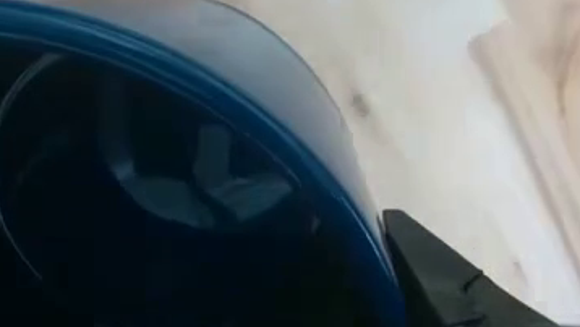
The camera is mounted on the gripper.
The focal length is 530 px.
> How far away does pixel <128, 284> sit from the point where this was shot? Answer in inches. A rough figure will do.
Approx. 6 inches.
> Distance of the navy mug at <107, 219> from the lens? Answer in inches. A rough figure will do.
Approx. 6 inches.
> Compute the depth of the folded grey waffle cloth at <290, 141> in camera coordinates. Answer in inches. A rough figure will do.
Can't see any folded grey waffle cloth.
